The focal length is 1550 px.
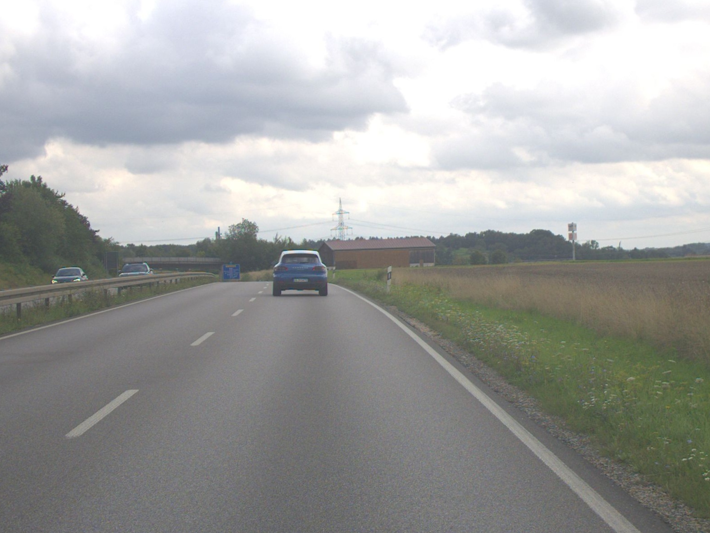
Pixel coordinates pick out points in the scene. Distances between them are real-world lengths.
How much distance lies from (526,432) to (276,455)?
8.39 feet

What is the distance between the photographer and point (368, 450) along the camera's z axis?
1175 centimetres

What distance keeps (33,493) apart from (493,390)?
756 centimetres

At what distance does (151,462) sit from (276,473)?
1.07 m

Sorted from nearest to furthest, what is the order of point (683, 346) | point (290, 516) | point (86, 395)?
1. point (290, 516)
2. point (86, 395)
3. point (683, 346)

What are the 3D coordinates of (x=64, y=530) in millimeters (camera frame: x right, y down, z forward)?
(-1568, 1414, 8386)

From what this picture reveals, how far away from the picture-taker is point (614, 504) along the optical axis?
30.3ft

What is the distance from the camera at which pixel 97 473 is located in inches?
408

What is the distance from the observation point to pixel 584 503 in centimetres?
928

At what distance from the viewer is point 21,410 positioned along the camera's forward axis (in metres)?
14.7

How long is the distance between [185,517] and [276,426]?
14.6ft

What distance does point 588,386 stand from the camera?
1539 centimetres

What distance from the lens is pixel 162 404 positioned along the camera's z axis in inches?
591

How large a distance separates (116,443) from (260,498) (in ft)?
9.58

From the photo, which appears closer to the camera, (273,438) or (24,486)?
(24,486)

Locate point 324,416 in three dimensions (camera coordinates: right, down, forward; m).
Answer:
(-0.27, 1.34, 14.05)

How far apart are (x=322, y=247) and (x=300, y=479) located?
4179 centimetres

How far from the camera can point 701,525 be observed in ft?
28.6

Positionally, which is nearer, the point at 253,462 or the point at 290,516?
the point at 290,516

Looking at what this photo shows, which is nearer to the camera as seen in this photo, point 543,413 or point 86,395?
point 543,413

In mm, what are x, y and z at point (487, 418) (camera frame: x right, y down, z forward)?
(1192, 1349, 13904)

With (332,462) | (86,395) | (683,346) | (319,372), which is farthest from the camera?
(683,346)

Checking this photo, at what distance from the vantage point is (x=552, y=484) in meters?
9.97
